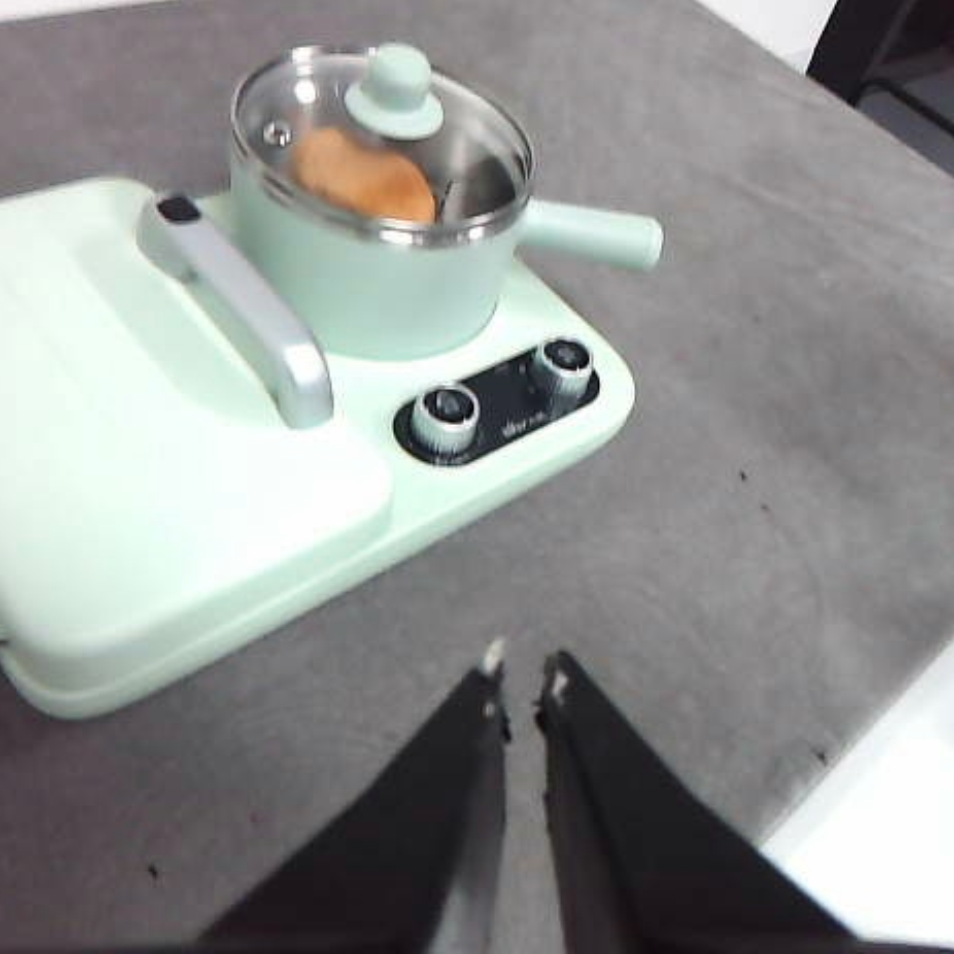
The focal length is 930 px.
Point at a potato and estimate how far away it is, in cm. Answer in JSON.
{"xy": [369, 178], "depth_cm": 47.2}
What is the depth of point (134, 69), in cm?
71.5
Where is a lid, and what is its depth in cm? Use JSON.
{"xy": [472, 161], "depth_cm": 50.2}
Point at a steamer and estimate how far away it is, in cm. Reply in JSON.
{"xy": [369, 283], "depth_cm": 46.1}
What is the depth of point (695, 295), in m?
0.713
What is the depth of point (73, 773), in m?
0.393
